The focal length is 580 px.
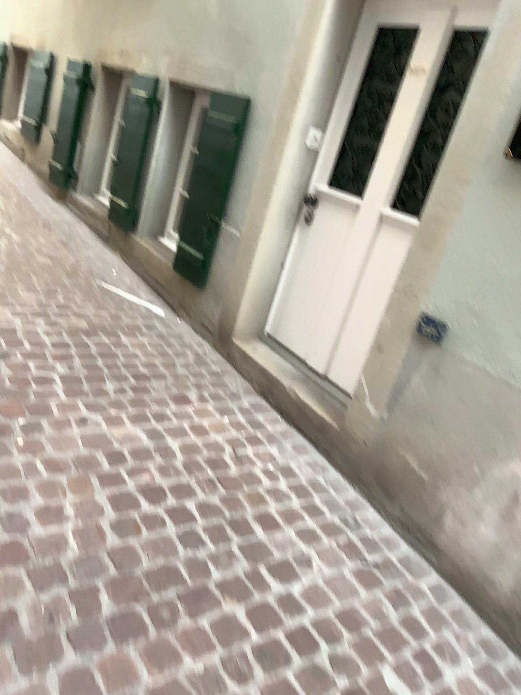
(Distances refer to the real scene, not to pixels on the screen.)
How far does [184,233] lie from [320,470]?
165cm

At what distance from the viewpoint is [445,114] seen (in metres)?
2.16

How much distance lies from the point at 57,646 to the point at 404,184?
2.12 meters

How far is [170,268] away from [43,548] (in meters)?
2.33

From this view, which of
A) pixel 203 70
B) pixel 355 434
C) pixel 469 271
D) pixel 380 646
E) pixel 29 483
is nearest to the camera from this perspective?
pixel 380 646

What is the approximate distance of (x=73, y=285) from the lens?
3377 mm

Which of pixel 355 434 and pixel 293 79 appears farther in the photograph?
pixel 293 79

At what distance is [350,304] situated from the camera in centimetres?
270

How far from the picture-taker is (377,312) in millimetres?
2543

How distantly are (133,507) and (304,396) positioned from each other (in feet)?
3.48

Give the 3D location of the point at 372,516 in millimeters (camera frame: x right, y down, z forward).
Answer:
(426, 669, 2207)

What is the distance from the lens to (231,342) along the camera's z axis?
3.09 m

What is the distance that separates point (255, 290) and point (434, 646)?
6.07 ft

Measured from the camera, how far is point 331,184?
2836 mm

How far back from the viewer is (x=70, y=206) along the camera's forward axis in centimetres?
458

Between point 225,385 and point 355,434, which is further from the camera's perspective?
point 225,385

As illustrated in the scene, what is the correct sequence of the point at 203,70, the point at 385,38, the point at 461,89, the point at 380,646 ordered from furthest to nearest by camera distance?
the point at 203,70 → the point at 385,38 → the point at 461,89 → the point at 380,646

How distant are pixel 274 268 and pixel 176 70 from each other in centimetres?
159

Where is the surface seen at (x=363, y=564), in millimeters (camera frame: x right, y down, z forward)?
(351, 758, 1957)

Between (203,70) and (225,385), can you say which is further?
(203,70)

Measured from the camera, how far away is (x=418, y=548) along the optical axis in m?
2.08

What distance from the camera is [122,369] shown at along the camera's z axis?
265cm

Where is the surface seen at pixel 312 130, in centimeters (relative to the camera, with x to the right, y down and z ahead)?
(26, -102, 283)
